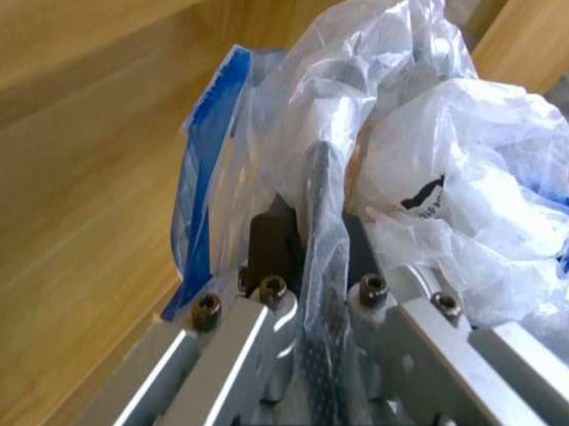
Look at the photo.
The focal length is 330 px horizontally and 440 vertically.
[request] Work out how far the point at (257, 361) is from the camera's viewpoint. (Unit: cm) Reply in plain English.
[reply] The distance from the camera to the point at (257, 361) is 8.6cm.
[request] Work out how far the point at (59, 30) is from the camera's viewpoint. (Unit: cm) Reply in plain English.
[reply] The point at (59, 30) has a depth from the camera of 16.0cm.
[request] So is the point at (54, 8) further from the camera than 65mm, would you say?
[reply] Yes
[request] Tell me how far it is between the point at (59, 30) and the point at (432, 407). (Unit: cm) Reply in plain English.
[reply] Measured point to point, the point at (59, 30) and the point at (432, 407) are 19.7cm apart.
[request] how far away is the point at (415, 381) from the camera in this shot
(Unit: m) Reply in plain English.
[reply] The point at (415, 381) has a depth from the camera of 0.083m.
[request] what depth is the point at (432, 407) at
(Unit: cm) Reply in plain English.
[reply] The point at (432, 407) sits 7.8cm from the camera.
